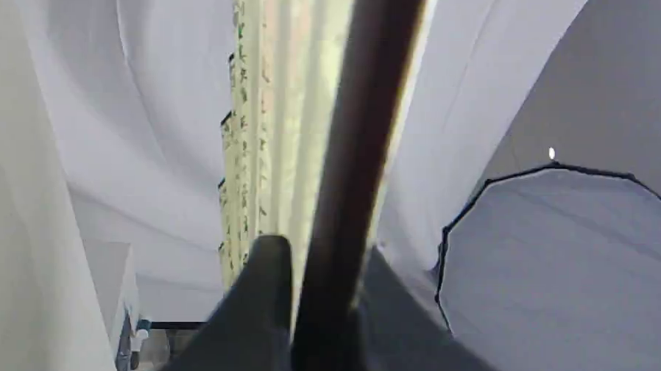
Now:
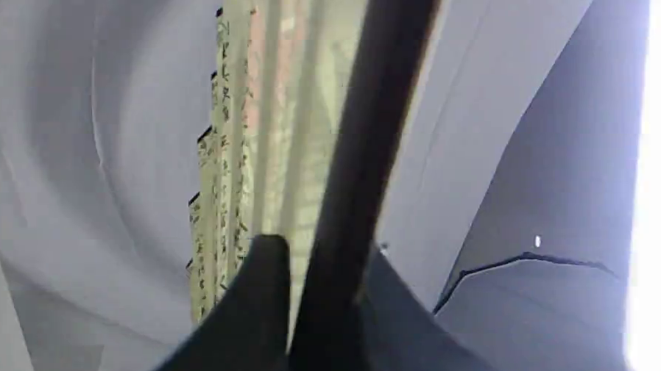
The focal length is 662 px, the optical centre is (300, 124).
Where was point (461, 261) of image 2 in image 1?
[489, 170]
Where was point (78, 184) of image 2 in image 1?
[102, 81]
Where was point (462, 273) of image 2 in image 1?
[487, 182]
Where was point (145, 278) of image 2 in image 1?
[171, 180]
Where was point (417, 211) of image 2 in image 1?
[453, 117]
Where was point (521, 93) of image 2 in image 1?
out of view
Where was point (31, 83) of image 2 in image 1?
out of view
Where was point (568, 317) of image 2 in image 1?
[594, 226]
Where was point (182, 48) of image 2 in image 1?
out of view
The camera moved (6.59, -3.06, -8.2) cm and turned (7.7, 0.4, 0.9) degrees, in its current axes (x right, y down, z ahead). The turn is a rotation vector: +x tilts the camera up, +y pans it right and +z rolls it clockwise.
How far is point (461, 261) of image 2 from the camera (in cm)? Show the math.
In image 1: (489, 170)
Lens distortion: small
With the camera's turn undone = (489, 170) rotated by (-7.7, -0.4, -0.9) degrees = (489, 258)
Shift in x = 489 - 461 = 28 px
Pixels from centre = 489 - 300 = 189 px
Depth = (focal length * move right - pixels from centre * move ahead) / shift = (662 * 6.59 - 189 * (-8.2)) / 28 = (4362.58 - (-1549.8)) / 28 = 5912.38 / 28 = 211.2 cm
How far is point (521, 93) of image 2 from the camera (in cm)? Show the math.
In image 1: out of view, so can't triangulate
Estimated depth ~ 150.1 cm
